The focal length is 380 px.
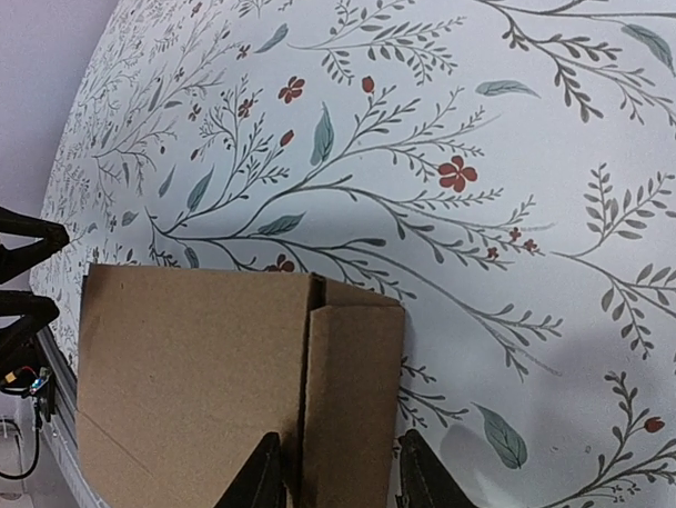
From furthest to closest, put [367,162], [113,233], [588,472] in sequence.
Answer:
[113,233]
[367,162]
[588,472]

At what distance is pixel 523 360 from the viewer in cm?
11.0

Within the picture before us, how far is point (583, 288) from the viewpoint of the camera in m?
0.102

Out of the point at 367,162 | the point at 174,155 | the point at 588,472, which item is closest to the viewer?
the point at 588,472

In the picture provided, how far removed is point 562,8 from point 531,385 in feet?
0.474

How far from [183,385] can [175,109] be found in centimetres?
22.2

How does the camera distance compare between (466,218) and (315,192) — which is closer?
(466,218)

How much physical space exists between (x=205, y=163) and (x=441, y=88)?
5.83 inches

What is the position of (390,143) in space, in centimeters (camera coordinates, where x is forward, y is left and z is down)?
(14.9, -2.1, -4.5)

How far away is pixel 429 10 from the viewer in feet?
0.483

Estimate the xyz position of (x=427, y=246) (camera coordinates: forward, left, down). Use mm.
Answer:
(135, -33, -3)

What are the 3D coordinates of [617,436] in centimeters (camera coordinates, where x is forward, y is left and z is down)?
(8.7, -8.8, 5.7)

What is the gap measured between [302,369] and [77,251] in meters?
0.377

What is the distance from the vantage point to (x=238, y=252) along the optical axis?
0.190 m

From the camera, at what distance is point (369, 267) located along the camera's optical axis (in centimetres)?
14.7

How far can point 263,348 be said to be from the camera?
10.2 centimetres

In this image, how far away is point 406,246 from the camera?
13.9 centimetres

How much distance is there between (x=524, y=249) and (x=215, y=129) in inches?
7.48

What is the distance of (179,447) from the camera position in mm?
118

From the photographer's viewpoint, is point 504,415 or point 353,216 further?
point 353,216

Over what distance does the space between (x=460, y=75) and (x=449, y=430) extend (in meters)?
0.135

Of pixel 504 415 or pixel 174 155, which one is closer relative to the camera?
pixel 504 415

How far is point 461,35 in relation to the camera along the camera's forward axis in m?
0.137
